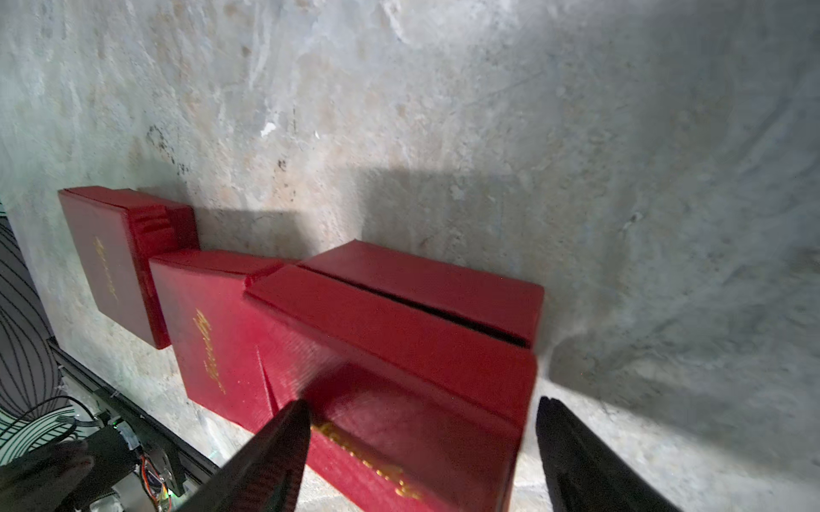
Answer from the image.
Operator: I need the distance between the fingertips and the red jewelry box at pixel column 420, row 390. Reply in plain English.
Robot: 1.3 inches from the fingertips.
